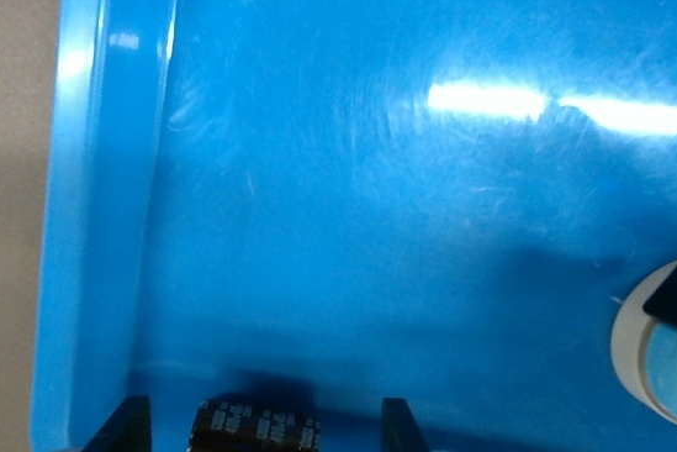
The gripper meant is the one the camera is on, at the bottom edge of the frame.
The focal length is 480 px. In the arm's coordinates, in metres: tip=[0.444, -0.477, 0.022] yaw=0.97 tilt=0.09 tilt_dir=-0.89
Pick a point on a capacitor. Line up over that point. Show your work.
Capacitor: pixel (254, 451)
Going straight down, the gripper lands at: (267, 417)
Gap right in the image ~ -0.004 m
Gap up in the image ~ -0.009 m
Image right, in the arm's axes = (cos(yaw), sin(yaw)) = (cos(0.97), sin(0.97)) = (0.565, 0.825)
Image up, in the arm's axes = (-sin(yaw), cos(yaw)) = (-0.825, 0.565)
Move = gap right * image right + gap up * image up = -0.004 * (0.565, 0.825) + (-0.009) * (-0.825, 0.565) = (0.005, -0.008) m
New position = tip + move = (0.444, -0.477) + (0.005, -0.008) = (0.449, -0.485) m
Distance to move = sqrt(0.005**2 + (-0.008)**2) = 0.009 m
Lined up before the move (within 0.02 m)? 0.009 < 0.02, so yes
